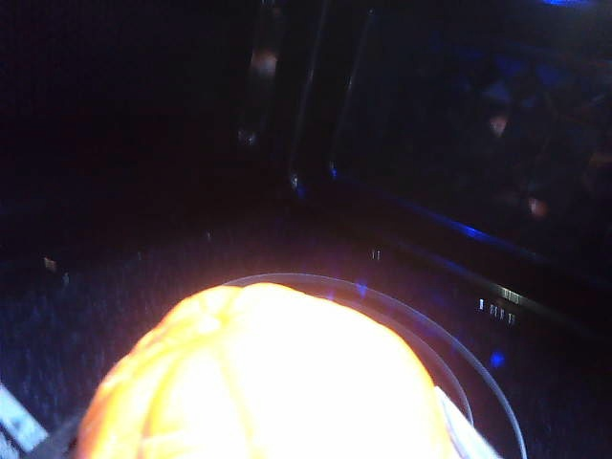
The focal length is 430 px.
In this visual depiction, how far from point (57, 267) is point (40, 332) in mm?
50

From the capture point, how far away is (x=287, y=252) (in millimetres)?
287

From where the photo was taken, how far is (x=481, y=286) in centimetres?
30.0

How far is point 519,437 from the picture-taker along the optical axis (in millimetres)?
183

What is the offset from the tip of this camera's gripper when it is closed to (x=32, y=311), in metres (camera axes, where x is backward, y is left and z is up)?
(-0.087, 0.108, 0.002)

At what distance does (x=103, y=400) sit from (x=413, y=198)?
11.89 inches

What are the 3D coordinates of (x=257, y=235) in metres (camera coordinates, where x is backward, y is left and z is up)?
(-0.300, 0.037, -0.005)

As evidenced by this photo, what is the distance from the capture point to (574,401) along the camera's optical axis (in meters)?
0.212

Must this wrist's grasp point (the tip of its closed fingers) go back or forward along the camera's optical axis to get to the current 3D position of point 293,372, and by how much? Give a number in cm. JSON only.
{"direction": "back", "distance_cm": 2.4}

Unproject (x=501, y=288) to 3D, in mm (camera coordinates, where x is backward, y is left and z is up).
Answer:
(-299, -130, -41)

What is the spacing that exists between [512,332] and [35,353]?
0.241 m

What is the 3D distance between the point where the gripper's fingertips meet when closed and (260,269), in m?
0.165

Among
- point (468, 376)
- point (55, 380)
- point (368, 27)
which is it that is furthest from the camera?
point (368, 27)

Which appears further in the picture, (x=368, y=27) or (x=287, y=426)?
(x=368, y=27)

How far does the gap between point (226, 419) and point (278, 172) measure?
1.013ft

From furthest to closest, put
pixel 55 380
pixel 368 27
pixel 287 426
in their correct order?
pixel 368 27, pixel 55 380, pixel 287 426

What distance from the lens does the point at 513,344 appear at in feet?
0.808

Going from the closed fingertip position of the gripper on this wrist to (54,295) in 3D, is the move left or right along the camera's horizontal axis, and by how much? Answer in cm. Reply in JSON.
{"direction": "left", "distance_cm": 10.6}

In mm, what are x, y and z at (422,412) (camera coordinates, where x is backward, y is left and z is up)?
(-76, -19, -32)

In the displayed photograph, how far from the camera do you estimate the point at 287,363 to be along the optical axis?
0.073 m

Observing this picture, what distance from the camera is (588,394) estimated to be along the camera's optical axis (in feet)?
0.718

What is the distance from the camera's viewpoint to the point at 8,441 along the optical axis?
131mm

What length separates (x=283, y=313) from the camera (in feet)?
0.276

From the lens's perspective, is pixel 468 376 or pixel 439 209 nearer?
pixel 468 376

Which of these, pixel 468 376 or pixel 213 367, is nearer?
pixel 213 367
